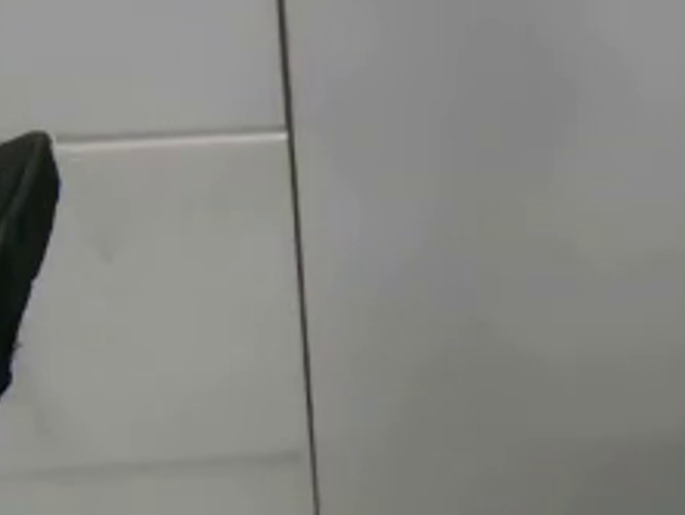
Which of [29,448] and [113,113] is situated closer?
[113,113]

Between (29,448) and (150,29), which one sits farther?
(29,448)

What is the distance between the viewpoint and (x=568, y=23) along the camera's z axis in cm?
38.0

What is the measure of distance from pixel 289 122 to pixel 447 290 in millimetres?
120

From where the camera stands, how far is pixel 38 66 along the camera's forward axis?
14.95 inches

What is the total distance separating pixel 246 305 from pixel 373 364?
7.7cm

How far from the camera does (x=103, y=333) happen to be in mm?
479

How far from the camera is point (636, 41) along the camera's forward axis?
1.271 feet

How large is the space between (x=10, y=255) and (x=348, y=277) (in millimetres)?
356

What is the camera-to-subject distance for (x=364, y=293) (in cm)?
47.3

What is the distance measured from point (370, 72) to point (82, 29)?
0.108m

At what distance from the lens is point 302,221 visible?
439mm

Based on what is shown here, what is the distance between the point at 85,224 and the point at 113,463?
0.169m

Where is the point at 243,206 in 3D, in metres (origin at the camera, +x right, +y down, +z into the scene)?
(-0.042, -0.022, 0.431)

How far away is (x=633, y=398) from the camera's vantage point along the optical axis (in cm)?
54.3

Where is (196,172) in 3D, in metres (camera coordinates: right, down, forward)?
(-0.059, -0.035, 0.416)

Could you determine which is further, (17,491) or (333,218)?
(17,491)

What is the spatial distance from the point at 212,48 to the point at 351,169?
7.9 cm

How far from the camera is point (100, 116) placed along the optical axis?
396 millimetres

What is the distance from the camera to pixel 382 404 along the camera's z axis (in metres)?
0.531

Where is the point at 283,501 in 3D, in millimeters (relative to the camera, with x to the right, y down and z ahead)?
(-33, 139, 586)
